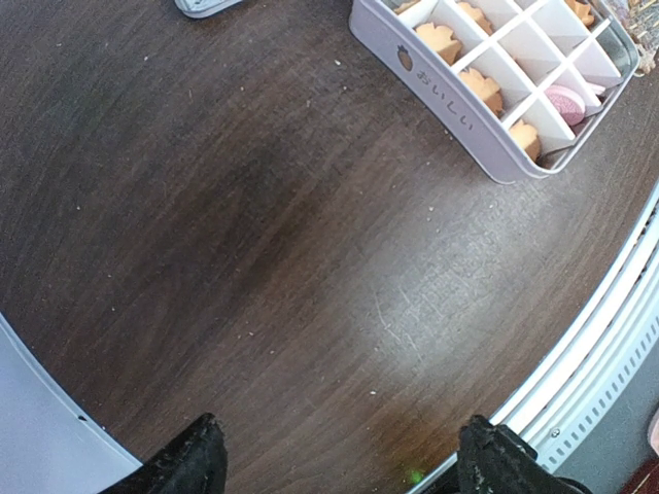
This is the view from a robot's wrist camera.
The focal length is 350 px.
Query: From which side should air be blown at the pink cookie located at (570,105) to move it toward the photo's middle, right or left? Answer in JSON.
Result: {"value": "right"}
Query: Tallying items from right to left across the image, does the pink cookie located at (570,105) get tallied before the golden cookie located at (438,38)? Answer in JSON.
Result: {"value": "yes"}
